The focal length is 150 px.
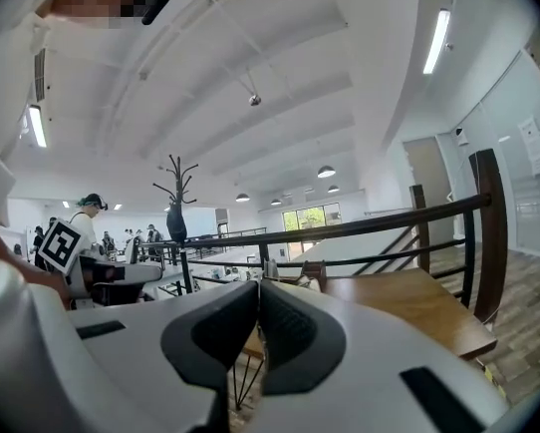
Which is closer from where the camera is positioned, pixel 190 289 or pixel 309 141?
pixel 190 289

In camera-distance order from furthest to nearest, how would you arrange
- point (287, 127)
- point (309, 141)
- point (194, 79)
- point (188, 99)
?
point (309, 141) → point (287, 127) → point (188, 99) → point (194, 79)

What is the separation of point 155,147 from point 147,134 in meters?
0.642

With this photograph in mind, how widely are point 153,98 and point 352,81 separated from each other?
13.734 ft

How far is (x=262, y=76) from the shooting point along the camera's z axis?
2.278 meters

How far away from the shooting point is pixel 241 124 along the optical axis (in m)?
3.681

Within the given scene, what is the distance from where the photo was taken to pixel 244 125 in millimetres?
3719

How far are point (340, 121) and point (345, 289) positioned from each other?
479.0 cm

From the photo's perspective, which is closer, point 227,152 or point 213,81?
point 213,81

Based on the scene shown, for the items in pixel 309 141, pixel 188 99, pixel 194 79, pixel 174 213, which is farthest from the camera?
pixel 309 141

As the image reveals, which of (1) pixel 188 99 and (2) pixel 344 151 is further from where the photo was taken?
(2) pixel 344 151

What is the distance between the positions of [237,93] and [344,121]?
3.176m

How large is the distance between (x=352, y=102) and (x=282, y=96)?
188.4 cm

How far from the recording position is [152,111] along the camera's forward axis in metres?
2.358

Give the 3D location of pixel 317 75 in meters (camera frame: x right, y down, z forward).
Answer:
(1.020, -2.885, 2.329)

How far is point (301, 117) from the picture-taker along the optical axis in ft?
11.946

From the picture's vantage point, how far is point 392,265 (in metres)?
2.007

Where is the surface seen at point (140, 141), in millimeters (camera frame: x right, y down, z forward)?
(-3602, -2086, 3099)

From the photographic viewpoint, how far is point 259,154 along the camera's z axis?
206.47 inches

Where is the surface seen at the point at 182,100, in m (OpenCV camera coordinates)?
(-1.816, -2.439, 2.372)

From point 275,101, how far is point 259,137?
143.3 centimetres

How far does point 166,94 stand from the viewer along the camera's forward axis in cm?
209.1

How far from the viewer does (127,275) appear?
0.173m
